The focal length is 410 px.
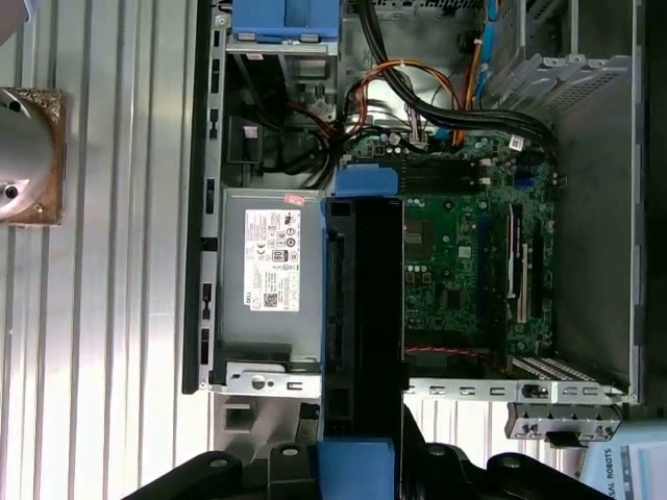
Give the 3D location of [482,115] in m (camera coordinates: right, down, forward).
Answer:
(0.142, -0.134, 0.393)

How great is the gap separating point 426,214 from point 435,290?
0.085 m

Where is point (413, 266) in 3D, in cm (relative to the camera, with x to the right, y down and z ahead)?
(8.7, 1.3, 45.3)

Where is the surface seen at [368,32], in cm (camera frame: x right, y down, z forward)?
(3.1, -19.8, 36.6)

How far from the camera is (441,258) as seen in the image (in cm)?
45.6

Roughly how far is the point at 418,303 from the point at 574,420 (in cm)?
17.9

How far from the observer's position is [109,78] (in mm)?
480

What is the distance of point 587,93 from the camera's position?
15.21 inches

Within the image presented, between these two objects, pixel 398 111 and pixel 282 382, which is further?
pixel 398 111

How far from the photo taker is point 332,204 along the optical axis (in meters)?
0.122

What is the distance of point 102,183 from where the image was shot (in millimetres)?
476

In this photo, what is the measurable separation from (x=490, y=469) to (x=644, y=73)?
0.342 meters

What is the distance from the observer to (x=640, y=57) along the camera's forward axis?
310mm

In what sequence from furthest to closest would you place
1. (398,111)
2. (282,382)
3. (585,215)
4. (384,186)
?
(398,111) > (585,215) > (282,382) > (384,186)

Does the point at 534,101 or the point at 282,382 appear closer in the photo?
the point at 282,382

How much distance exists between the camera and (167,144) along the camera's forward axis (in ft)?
1.563

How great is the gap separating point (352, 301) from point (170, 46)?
1.596ft

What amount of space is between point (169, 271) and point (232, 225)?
19.6 cm

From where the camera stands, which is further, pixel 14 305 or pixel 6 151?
pixel 14 305

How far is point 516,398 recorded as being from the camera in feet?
0.979

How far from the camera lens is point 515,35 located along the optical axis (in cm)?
34.7

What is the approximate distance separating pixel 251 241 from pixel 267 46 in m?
0.149

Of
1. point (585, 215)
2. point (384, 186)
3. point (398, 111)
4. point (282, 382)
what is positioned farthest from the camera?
point (398, 111)
